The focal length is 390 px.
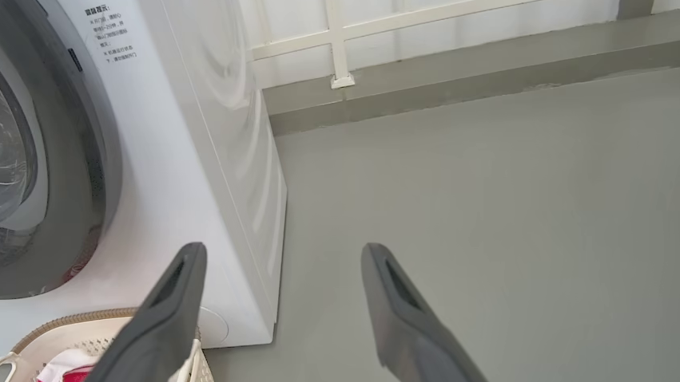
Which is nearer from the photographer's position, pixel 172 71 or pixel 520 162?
pixel 172 71

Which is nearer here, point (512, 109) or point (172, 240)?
point (172, 240)

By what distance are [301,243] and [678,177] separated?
2.380 feet

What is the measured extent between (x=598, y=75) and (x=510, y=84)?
23.7cm

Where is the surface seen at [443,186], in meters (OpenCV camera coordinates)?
(0.225, -0.007, 0.926)

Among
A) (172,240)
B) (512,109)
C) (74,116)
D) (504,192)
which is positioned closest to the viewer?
(74,116)

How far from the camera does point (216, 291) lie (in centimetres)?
50.7

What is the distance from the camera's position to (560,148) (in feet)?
3.24

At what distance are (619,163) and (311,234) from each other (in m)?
0.65

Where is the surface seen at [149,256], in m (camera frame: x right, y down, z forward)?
(-0.242, 0.084, 0.466)

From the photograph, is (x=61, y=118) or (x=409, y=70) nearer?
(x=61, y=118)

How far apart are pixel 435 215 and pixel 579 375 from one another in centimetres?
38.0

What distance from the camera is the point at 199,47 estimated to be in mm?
452

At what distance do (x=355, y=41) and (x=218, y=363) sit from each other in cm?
117.3

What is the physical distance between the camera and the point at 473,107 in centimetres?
123.7

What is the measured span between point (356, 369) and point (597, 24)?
1.41 meters

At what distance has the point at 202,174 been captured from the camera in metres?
0.41

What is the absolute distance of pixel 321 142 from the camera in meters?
1.20

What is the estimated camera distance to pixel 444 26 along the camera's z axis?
140.7 cm

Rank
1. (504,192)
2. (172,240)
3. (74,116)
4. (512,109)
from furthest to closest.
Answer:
(512,109)
(504,192)
(172,240)
(74,116)

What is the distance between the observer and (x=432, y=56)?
1442 mm

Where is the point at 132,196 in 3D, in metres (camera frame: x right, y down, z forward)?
(-0.235, 0.006, 0.415)

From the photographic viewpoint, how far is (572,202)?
2.688 ft
